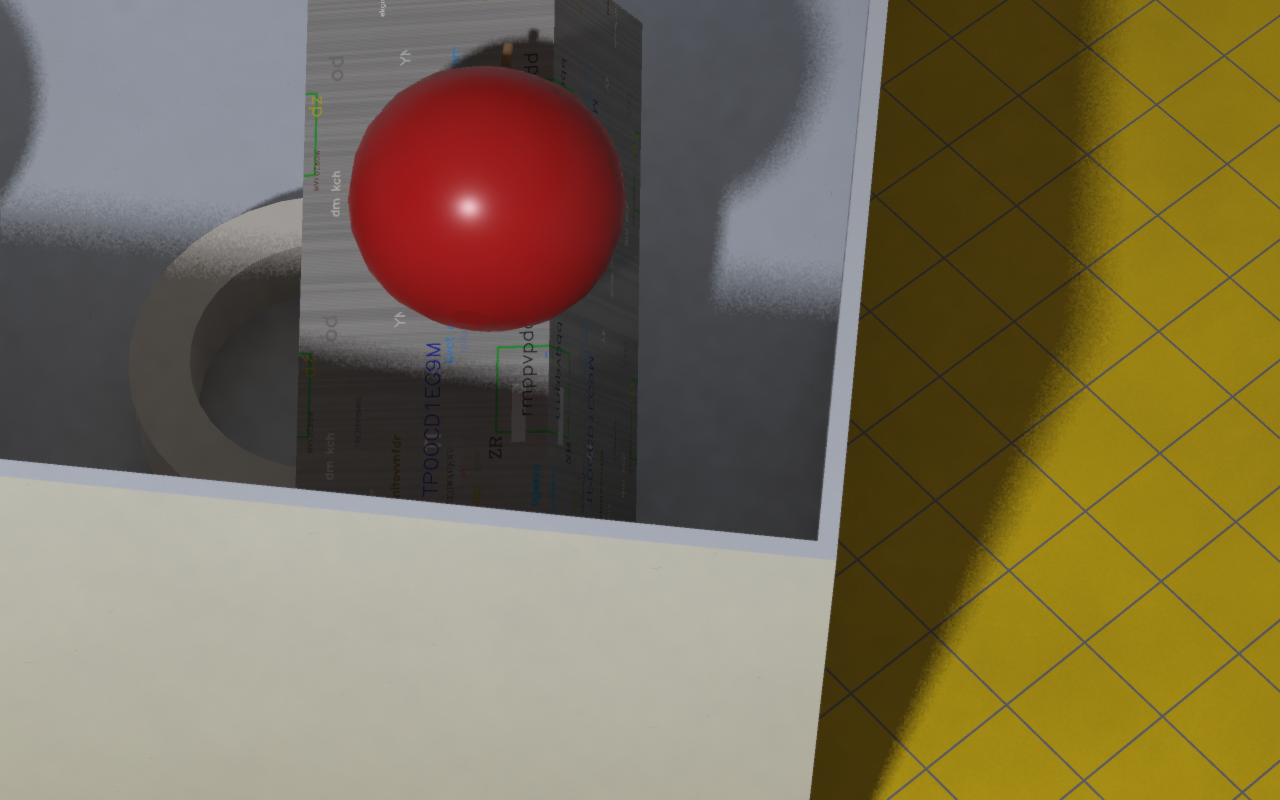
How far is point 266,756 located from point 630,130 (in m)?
0.200

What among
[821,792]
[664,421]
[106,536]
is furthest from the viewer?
[664,421]

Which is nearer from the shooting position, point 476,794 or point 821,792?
point 476,794

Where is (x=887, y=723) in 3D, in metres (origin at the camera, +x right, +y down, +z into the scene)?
(0.067, 0.087, 0.867)

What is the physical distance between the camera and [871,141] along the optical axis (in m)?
0.698

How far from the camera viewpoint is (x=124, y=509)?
0.656 metres

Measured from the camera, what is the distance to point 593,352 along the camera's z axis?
2.654ft

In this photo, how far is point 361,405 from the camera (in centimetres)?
79.1

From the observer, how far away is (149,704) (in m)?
0.729

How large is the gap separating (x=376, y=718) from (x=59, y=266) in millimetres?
273

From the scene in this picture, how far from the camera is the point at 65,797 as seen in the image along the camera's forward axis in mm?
776

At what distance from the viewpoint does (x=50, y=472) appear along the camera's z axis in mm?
651

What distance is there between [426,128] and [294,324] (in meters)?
0.218

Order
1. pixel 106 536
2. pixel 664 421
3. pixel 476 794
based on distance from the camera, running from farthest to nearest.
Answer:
1. pixel 664 421
2. pixel 476 794
3. pixel 106 536

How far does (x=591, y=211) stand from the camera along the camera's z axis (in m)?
0.732

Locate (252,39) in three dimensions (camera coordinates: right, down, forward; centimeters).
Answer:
(-11.9, -11.1, 99.2)

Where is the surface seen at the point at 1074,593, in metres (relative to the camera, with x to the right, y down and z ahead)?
(0.120, 0.053, 0.890)

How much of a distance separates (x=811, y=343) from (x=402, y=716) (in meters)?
0.251

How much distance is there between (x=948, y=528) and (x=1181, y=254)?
120mm

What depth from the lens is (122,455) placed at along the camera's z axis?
2.983 feet

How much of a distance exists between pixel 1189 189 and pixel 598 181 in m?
0.291

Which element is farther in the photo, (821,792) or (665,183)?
(665,183)

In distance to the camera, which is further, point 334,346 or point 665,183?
point 665,183
